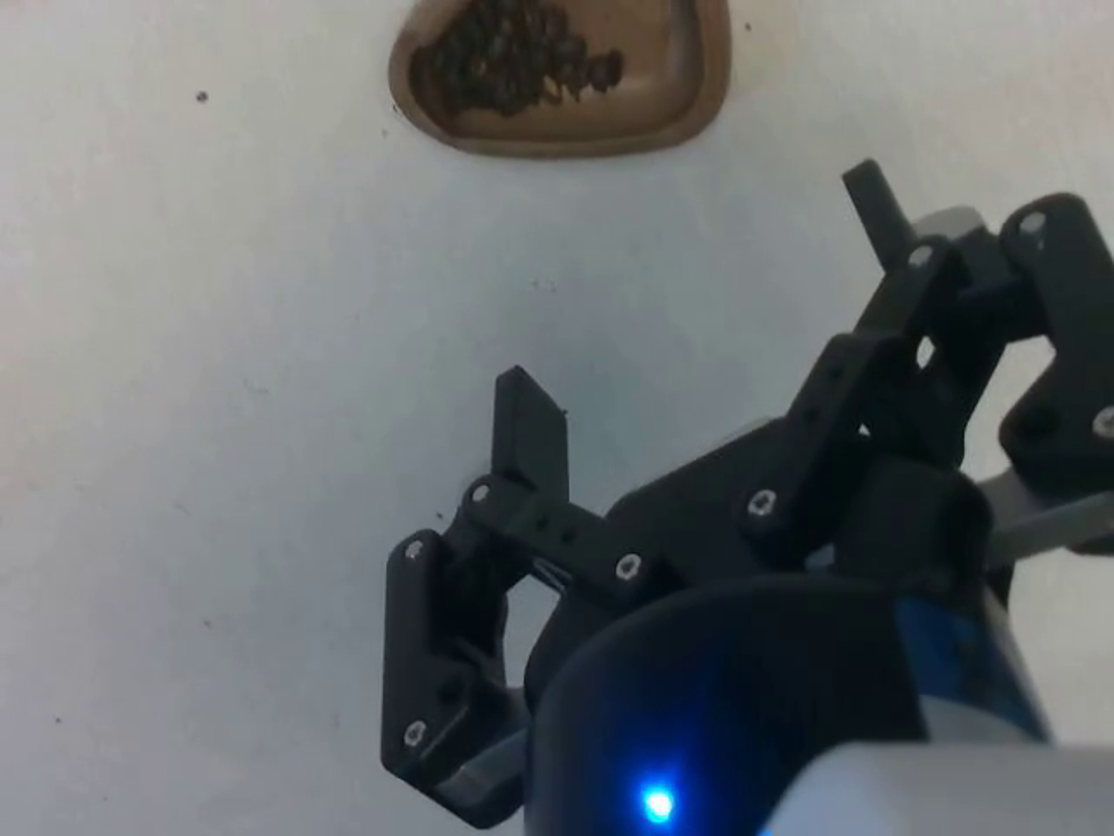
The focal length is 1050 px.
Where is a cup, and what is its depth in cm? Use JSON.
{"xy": [679, 87], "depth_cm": 30.2}
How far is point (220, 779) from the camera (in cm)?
55.7
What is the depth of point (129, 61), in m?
0.319
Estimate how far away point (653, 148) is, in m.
0.311
